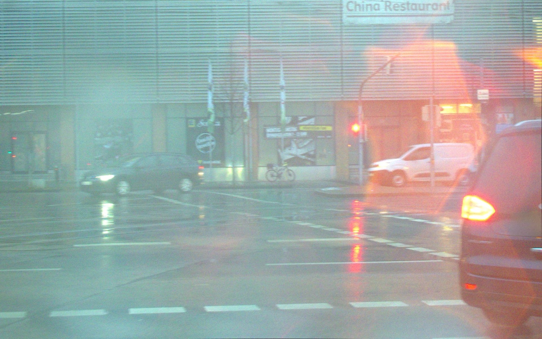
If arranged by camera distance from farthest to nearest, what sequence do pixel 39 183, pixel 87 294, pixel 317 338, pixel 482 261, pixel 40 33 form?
pixel 40 33, pixel 39 183, pixel 87 294, pixel 317 338, pixel 482 261

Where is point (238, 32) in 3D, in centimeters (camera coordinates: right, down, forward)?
(-179, -771, 5619)

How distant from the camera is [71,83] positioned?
5597cm

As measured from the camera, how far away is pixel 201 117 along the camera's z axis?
56813 millimetres

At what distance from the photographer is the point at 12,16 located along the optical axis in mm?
55916

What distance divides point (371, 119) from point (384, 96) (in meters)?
7.94

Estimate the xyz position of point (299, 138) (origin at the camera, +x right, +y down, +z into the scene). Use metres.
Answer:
(1.77, -1.60, 56.90)

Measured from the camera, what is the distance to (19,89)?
56.1 m

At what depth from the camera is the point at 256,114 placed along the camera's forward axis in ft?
178

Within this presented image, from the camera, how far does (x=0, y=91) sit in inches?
2206

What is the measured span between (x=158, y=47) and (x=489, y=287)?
165ft

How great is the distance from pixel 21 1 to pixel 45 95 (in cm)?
557

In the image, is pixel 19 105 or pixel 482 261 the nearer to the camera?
pixel 482 261

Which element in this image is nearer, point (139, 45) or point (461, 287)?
point (461, 287)

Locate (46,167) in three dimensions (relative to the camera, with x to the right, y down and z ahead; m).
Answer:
(-13.55, 0.12, 58.80)

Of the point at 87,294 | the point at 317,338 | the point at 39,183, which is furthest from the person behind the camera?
the point at 39,183

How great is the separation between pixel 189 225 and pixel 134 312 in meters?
48.1

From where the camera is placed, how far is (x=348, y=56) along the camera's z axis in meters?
56.4

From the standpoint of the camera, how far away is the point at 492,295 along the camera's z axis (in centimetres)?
680

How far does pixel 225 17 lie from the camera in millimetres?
56148

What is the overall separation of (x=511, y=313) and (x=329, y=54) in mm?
50276

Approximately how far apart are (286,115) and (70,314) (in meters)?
48.4

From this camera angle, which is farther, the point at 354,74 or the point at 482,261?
the point at 354,74
